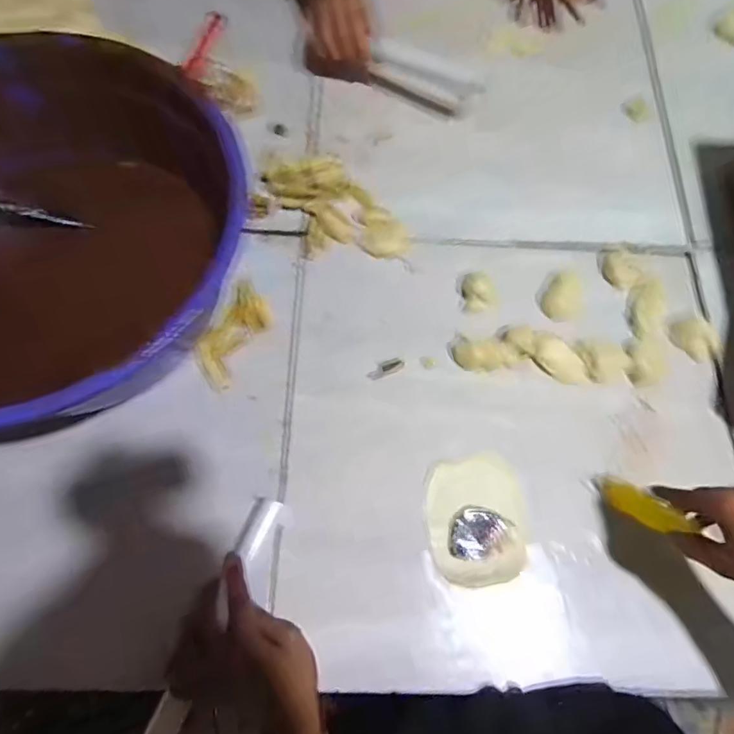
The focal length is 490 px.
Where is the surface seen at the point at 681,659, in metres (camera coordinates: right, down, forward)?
(0.302, 0.282, 0.456)

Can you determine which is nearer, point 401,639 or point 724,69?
point 401,639

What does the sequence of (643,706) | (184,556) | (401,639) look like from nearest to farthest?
(643,706)
(401,639)
(184,556)

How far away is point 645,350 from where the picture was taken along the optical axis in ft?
1.861

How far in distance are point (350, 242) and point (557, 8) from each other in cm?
53.7

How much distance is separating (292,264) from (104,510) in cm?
33.8

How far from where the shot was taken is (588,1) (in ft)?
2.520

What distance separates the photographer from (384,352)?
0.575 m

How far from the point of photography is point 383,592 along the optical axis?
45.8 cm

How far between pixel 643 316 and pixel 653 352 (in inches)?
1.95

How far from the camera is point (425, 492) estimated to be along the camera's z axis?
503 millimetres

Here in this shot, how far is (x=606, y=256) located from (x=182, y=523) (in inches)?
23.05

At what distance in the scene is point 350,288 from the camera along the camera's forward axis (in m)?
0.608

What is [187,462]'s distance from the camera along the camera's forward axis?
20.76 inches

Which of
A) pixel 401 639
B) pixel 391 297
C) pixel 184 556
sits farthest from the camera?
pixel 391 297

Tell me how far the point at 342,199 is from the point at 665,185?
1.446 ft

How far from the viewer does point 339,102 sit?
0.701 metres

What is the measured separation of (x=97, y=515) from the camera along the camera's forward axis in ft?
1.642

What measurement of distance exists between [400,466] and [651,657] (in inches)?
11.87

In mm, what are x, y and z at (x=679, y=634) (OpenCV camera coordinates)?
(306, 262, 465)

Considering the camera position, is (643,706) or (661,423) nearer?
(643,706)

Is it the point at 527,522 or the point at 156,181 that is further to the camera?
the point at 156,181

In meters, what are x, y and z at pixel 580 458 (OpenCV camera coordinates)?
(0.231, 0.100, 0.523)
